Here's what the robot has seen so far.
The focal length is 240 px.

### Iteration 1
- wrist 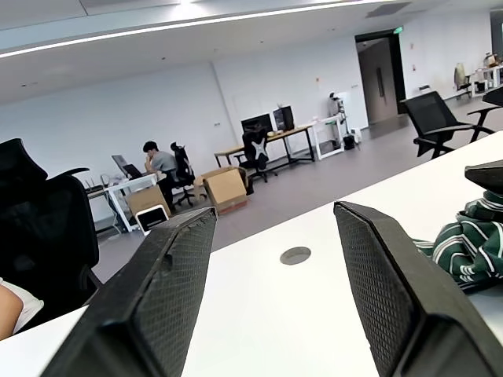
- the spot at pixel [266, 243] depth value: 50.0 cm
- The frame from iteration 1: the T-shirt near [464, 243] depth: 24.3 cm
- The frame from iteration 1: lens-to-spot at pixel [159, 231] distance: 7.1 cm

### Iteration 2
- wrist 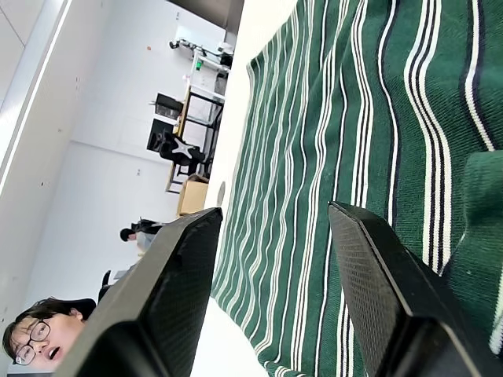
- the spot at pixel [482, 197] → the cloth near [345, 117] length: 10.6 cm
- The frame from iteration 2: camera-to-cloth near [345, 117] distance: 16.5 cm
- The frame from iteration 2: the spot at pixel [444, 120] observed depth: 10.0 cm
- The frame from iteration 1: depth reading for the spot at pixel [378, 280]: 6.4 cm
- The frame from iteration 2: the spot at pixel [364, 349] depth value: 7.2 cm
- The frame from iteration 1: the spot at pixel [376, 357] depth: 7.0 cm
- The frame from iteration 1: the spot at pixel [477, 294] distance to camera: 24.2 cm
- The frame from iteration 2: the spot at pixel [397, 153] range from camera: 12.1 cm
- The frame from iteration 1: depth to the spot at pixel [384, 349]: 6.4 cm
